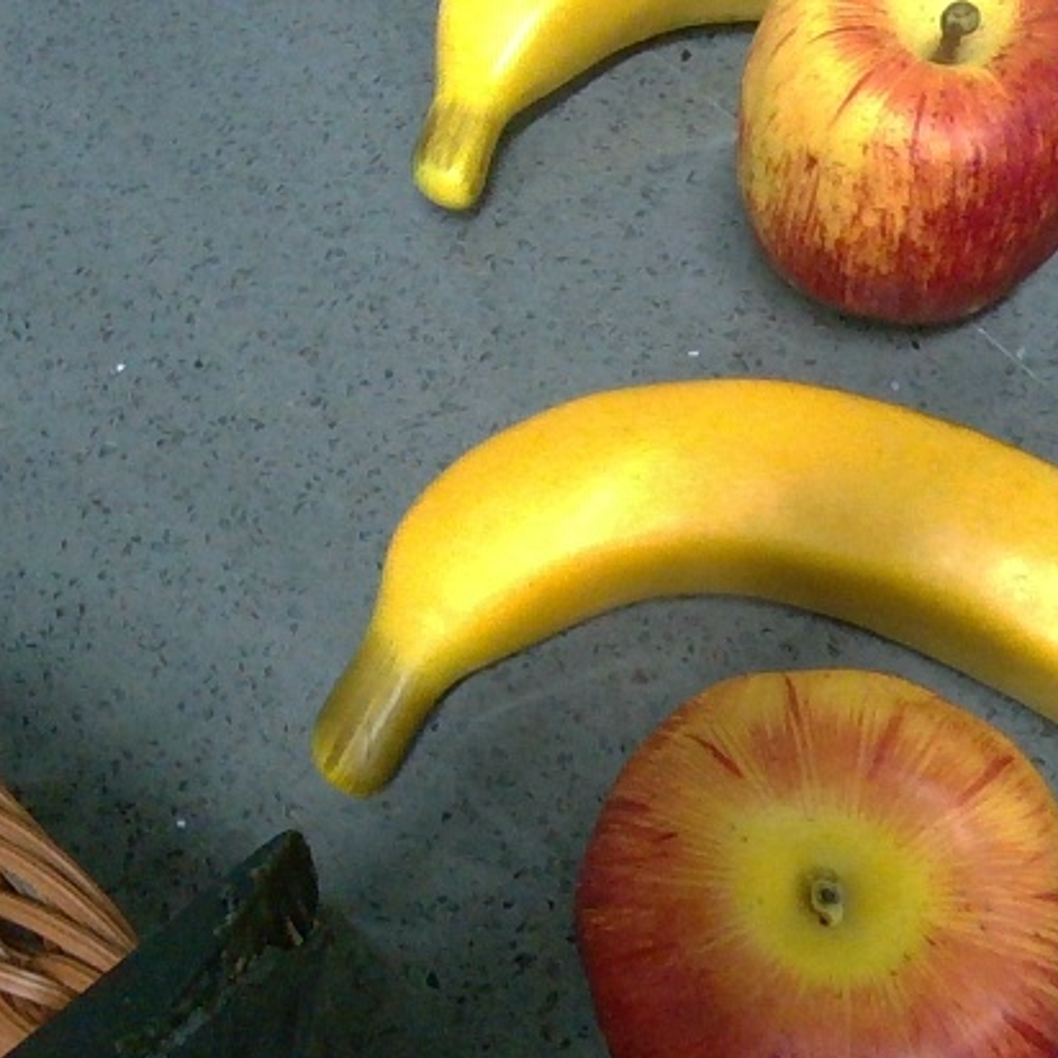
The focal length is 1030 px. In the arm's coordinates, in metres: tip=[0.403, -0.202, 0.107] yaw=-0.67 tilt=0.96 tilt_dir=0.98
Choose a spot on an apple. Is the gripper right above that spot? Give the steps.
Apple: at (833, 938)
Going straight down, the gripper lands at: (721, 892)
Gap right in the image ≈ 0.013 m
Gap up in the image ≈ -0.005 m
Image right, in the arm's axes = (cos(yaw), sin(yaw)) = (cos(-0.67), sin(-0.67)) = (0.784, -0.621)
Image up, in the arm's axes = (-sin(yaw), cos(yaw)) = (0.621, 0.784)
Move = gap right · image right + gap up · image up = 0.013 · (0.784, -0.621) + (-0.005) · (0.621, 0.784) = (0.007, -0.012) m
Goal = tip + move = (0.403, -0.202) + (0.007, -0.012) = (0.410, -0.214) m
Distance to move = √(0.007² + (-0.012)²) = 0.014 m
Lined up (within 0.02 m)? 0.014 < 0.02, so yes
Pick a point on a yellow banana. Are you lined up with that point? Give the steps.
Yellow banana: at (864, 512)
Going straight down, the gripper lands at: (721, 892)
Gap right in the image ≈ 0.026 m
Gap up in the image ≈ 0.069 m
Image right, in the arm's axes = (cos(yaw), sin(yaw)) = (cos(-0.67), sin(-0.67)) = (0.784, -0.621)
Image up, in the arm's axes = (-sin(yaw), cos(yaw)) = (0.621, 0.784)
Move = gap right · image right + gap up · image up = 0.026 · (0.784, -0.621) + 0.069 · (0.621, 0.784) = (0.063, 0.038) m
Goal = tip + move = (0.403, -0.202) + (0.063, 0.038) = (0.466, -0.164) m
Distance to move = √(0.063² + 0.038²) = 0.074 m
Lined up (within 0.02 m)? 0.074 ≥ 0.02, so no
